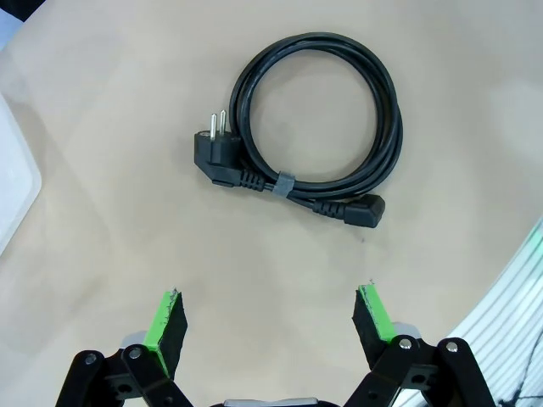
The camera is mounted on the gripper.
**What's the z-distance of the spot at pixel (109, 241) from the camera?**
~252 millimetres

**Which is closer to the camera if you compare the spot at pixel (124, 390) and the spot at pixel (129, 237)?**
the spot at pixel (124, 390)

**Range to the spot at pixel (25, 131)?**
~247 millimetres

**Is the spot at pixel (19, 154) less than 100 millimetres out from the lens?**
no

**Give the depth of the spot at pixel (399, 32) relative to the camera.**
~256 millimetres

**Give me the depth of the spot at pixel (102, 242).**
~252 millimetres

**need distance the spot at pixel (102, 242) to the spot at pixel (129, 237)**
~30 millimetres

